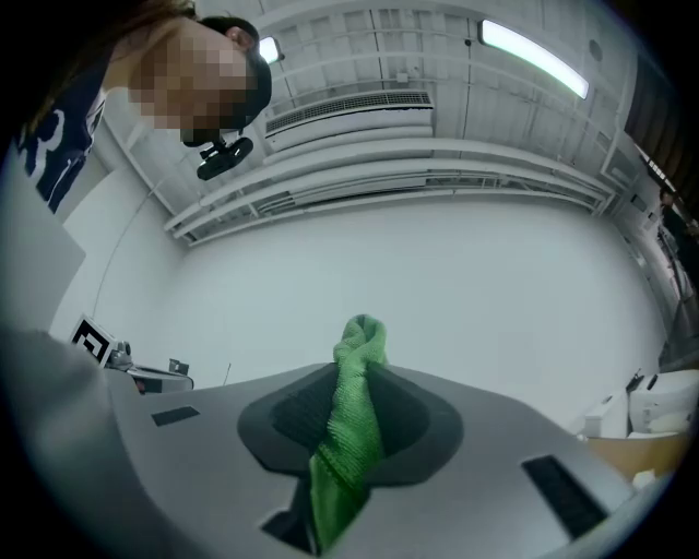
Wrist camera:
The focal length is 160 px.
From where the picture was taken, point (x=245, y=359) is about 93.9 cm away.
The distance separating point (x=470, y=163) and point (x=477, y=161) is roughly 9.6 cm.
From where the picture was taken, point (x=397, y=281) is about 99.5 cm away.
